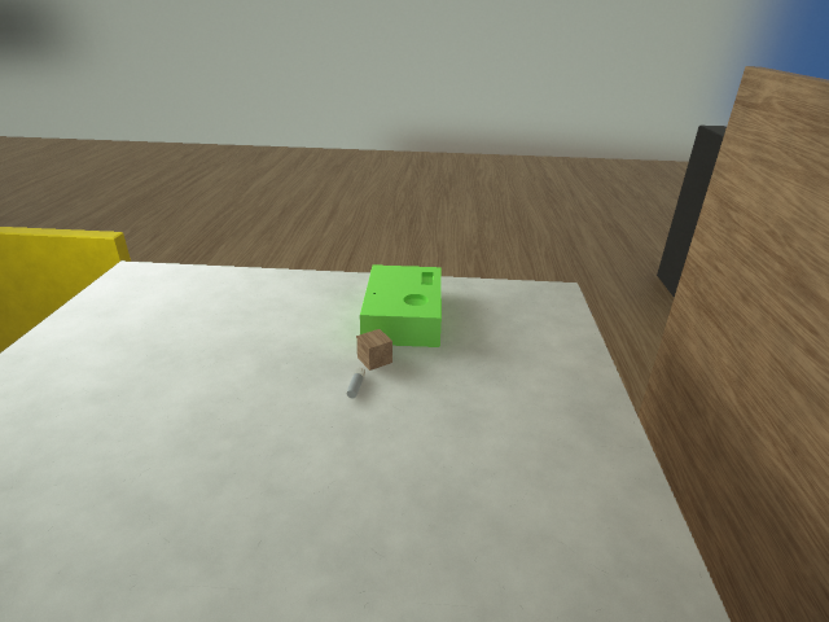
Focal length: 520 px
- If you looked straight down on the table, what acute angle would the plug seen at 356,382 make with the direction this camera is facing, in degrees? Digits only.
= 7
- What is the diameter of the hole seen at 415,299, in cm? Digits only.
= 4
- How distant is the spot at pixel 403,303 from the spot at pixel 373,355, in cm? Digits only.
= 10
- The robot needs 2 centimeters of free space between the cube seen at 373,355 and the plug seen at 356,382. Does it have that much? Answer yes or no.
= No.
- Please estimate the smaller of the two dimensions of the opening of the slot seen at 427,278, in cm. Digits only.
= 2
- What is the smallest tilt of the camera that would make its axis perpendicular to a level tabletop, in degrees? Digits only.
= 60
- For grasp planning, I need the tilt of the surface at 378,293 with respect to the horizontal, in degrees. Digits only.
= 0
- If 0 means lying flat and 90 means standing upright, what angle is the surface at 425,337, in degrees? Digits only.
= 90
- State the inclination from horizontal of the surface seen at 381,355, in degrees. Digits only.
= 90
